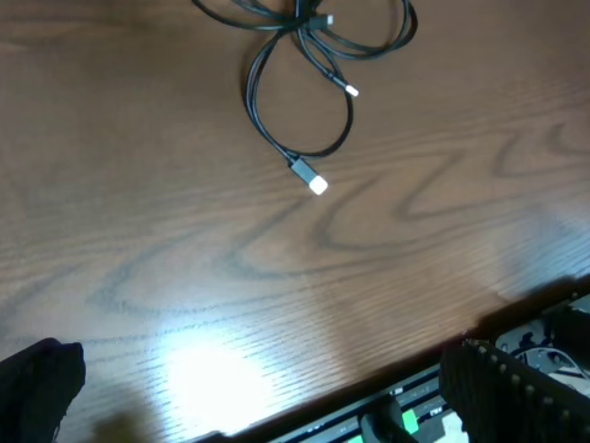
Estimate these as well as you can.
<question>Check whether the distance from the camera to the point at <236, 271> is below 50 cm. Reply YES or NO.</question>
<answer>YES</answer>
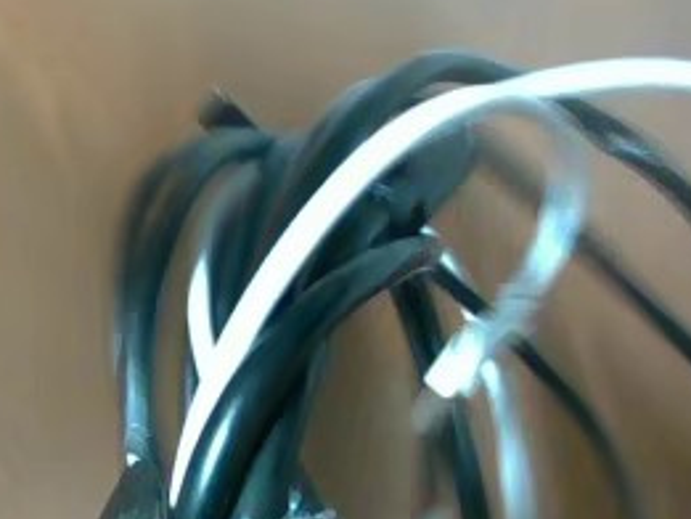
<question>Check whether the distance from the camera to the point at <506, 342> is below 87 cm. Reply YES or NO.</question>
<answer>YES</answer>
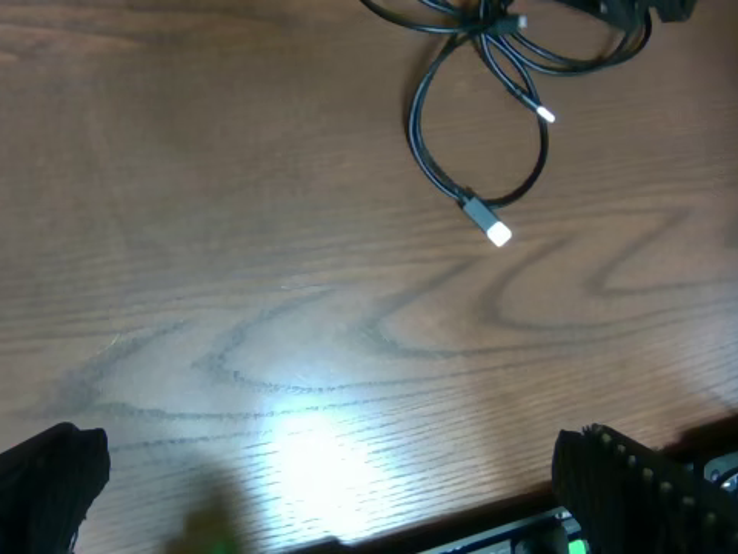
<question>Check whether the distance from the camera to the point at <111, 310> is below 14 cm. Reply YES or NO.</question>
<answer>NO</answer>
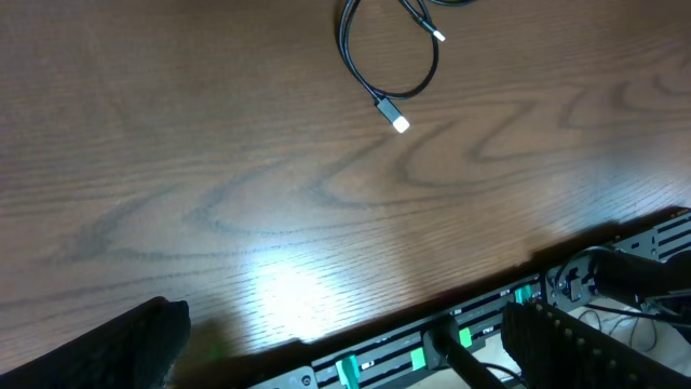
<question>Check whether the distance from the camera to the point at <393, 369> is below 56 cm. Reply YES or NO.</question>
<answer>YES</answer>
